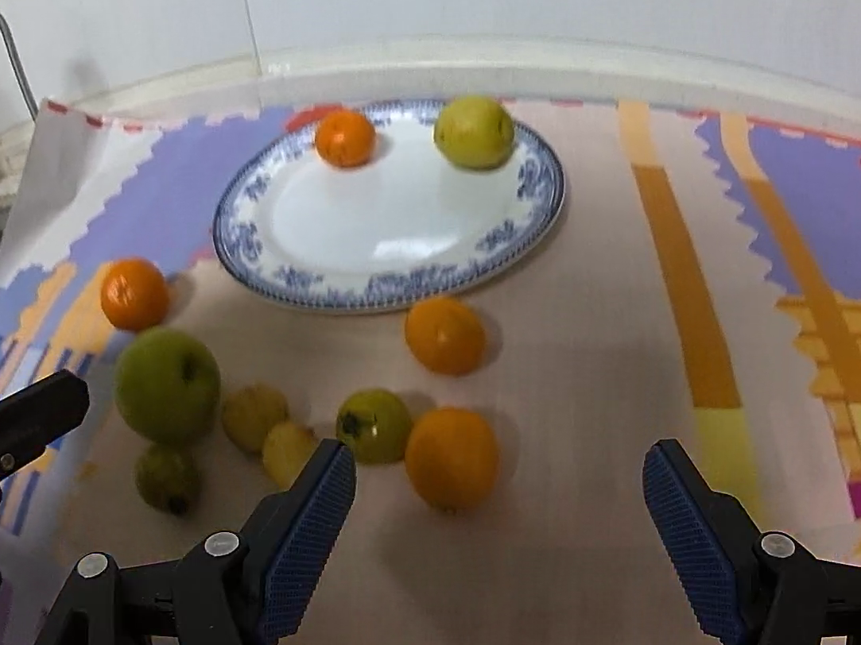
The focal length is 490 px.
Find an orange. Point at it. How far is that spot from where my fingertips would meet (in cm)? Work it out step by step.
Where the fingertips would meet: at (503, 445), depth ~ 12.9 cm
Orange: at (451, 458), depth ~ 15.1 cm
Ahead = object depth - fingertip depth = 15.1 - 12.9 = 2.2 cm
Right of the fingertips ~ -1.7 cm
Down from the fingertips ~ 1.1 cm
Distance = sqrt(ahead**2 + right**2 + down**2) = sqrt(2.2**2 + (-1.7)**2 + 1.1**2) = 3.0 cm
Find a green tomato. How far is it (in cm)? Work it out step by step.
Location: (374, 426)
Edges: (374, 388), (374, 465)
Size in pixels = 465 - 388 = 77 px
True size ~ 2.7 cm
Distance from the camera = focal length * true size / size in pixels = 490 * 2.7 / 77 = 17.2 cm
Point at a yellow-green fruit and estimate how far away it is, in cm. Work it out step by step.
Location: (475, 133)
Edges: (432, 133), (514, 133)
Size in pixels = 514 - 432 = 82 px
True size ~ 5.0 cm
Distance from the camera = focal length * true size / size in pixels = 490 * 5.0 / 82 = 29.9 cm
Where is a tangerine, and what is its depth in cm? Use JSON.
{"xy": [345, 137], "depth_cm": 28.9}
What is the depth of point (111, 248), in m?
0.266
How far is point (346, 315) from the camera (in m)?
0.223
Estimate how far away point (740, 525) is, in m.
0.076
